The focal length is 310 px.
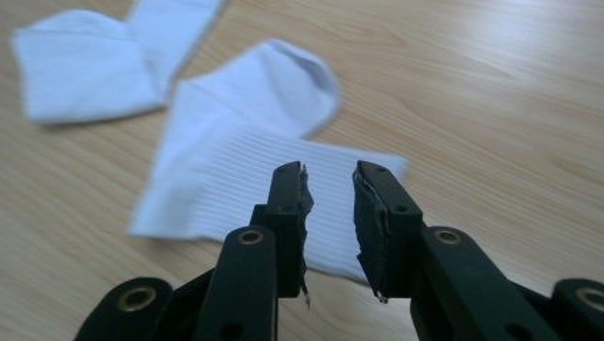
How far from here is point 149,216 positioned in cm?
17.6

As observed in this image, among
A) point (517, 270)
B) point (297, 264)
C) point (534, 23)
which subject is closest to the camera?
point (297, 264)

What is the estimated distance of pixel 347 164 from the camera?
184mm

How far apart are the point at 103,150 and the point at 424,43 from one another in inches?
9.12

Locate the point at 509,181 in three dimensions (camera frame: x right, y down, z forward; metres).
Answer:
(0.116, 0.006, 0.172)

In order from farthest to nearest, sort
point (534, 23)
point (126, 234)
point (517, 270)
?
1. point (534, 23)
2. point (126, 234)
3. point (517, 270)

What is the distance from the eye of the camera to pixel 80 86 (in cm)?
21.4

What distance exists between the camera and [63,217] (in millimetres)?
183

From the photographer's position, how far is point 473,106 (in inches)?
7.68

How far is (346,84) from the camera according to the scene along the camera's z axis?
0.21 metres

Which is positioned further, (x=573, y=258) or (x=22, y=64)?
(x=22, y=64)

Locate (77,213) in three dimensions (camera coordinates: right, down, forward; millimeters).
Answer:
(-133, 25, 183)

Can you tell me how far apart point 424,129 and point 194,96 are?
150 millimetres

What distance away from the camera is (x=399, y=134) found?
0.19 metres

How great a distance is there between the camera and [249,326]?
0.159 feet

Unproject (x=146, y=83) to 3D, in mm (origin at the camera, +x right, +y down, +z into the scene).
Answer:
(-105, -59, 209)

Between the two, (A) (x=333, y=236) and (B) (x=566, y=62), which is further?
(B) (x=566, y=62)

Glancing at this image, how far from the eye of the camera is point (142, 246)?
0.17 meters

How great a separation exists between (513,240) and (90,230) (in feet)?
0.76

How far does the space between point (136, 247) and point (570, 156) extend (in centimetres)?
25.1

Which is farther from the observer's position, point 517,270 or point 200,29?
point 200,29

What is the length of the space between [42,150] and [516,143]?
0.985ft

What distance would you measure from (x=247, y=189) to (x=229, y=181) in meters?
0.01
